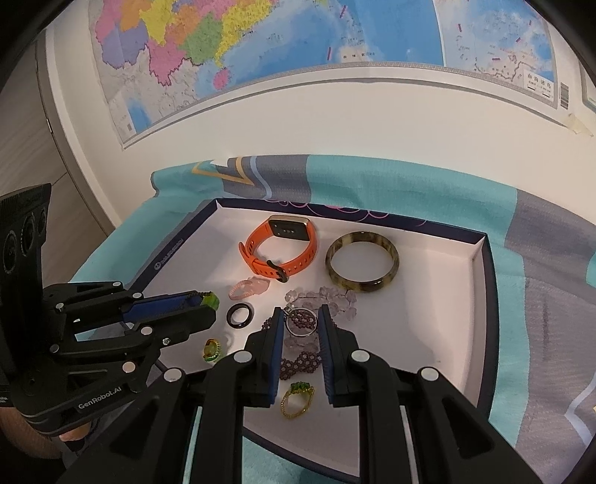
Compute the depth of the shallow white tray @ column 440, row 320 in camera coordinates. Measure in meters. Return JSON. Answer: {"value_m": 0.137}
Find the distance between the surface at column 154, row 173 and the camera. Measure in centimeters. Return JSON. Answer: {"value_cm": 45.5}
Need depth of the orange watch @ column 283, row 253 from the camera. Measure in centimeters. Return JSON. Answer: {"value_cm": 21.5}
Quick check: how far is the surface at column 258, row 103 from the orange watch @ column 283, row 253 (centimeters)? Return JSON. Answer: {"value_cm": 20.6}
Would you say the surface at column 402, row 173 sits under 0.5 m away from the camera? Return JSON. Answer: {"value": true}
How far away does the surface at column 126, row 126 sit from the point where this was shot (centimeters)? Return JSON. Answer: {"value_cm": 40.5}
